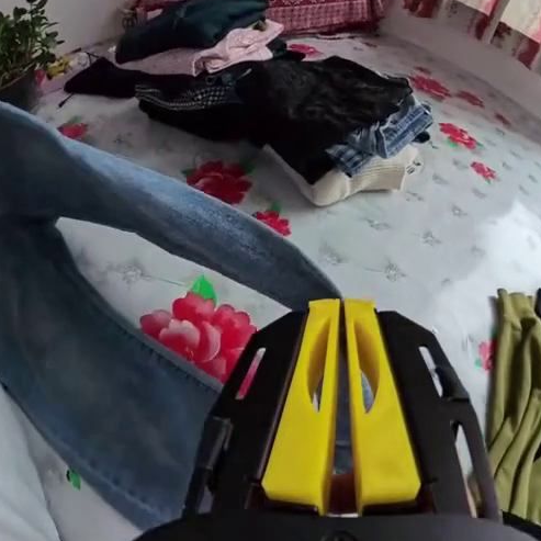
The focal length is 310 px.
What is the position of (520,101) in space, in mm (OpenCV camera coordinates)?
(1004, -770, 921)

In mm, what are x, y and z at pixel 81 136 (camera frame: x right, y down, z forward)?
(-501, -353, 707)

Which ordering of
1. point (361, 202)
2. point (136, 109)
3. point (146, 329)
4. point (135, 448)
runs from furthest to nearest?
point (136, 109)
point (361, 202)
point (146, 329)
point (135, 448)

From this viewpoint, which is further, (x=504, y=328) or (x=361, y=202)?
(x=361, y=202)

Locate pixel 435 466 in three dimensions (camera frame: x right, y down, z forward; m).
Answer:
(0.034, 0.042, 0.051)

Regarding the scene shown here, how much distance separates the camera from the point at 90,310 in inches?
17.28

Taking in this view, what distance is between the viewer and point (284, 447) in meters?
0.064

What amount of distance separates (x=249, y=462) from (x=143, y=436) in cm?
36.1

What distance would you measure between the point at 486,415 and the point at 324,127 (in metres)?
0.511

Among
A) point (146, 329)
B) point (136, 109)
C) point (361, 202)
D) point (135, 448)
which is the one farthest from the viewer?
point (136, 109)

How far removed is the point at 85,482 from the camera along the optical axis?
30.4 centimetres

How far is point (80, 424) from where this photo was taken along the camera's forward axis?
34.6 cm

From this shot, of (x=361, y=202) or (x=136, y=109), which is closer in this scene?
(x=361, y=202)

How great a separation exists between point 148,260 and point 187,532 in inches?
19.29

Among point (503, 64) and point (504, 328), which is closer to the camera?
point (504, 328)

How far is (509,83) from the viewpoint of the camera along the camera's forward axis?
91.5cm

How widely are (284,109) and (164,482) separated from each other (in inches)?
21.66

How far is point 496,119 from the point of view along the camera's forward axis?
2.924 ft

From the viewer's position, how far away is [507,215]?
596 millimetres

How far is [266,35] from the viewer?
0.549 metres

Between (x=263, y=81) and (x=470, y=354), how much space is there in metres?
0.570

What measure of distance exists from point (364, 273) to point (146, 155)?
53.1cm

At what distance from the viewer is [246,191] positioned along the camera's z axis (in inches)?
23.02
